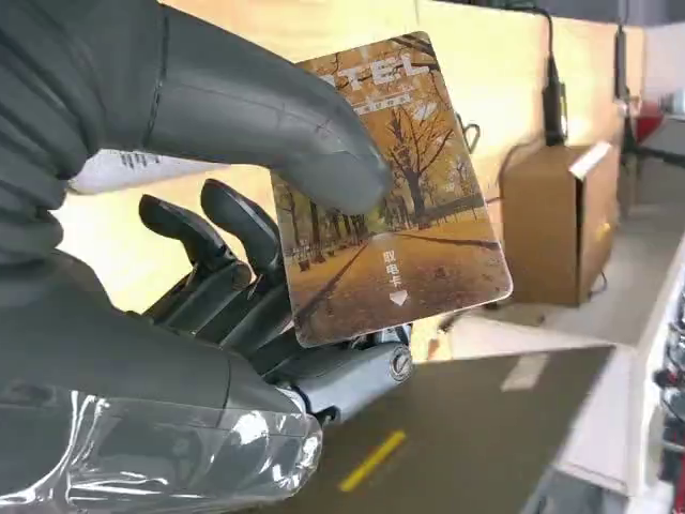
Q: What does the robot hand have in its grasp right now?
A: It is holding a thin card printed with an autumn scene of trees along a path.
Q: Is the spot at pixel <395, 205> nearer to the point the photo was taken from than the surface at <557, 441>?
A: Yes.
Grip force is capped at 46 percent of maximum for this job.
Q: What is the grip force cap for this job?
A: The grip force is capped at 46 percent of maximum.
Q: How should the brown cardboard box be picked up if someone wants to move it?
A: Hold it from both sides without squeezing hard, and watch out for the cables close to it.
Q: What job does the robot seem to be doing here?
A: Picking up or moving a card
